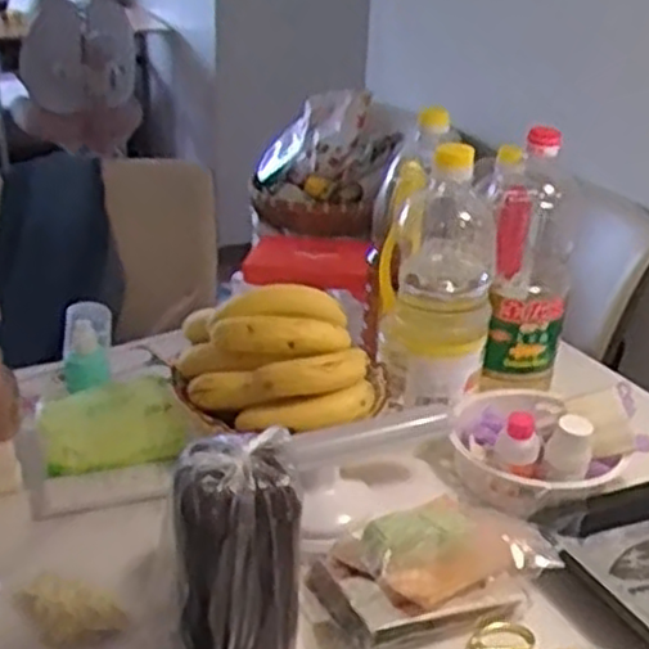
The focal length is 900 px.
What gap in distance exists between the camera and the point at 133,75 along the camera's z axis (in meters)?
2.387

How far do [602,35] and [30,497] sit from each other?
4.994 ft

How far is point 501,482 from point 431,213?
260 millimetres

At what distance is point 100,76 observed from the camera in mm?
2316

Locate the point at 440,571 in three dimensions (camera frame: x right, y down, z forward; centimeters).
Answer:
(8.9, 19.0, 69.0)

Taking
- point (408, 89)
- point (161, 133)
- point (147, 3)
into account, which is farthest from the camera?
point (161, 133)

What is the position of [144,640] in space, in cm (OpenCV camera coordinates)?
(-13.1, 23.1, 63.9)

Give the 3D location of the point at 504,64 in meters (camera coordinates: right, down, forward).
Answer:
(0.366, -0.529, 1.883)

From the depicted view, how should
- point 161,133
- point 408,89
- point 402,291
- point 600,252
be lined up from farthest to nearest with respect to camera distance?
point 161,133
point 408,89
point 600,252
point 402,291

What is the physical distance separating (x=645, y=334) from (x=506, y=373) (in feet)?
1.274

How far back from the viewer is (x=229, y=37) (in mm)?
2224

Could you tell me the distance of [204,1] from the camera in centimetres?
240.2

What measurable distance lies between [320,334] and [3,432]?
29.4cm

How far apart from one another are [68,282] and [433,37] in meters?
0.937

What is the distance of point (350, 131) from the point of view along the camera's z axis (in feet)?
5.405

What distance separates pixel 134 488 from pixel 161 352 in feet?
0.892

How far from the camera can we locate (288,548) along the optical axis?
1.902ft

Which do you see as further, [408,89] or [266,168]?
[408,89]

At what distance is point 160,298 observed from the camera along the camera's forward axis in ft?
4.248

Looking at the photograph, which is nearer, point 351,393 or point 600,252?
point 351,393

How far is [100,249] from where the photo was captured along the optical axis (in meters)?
1.259

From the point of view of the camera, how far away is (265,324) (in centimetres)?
78.4

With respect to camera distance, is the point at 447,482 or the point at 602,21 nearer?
the point at 447,482
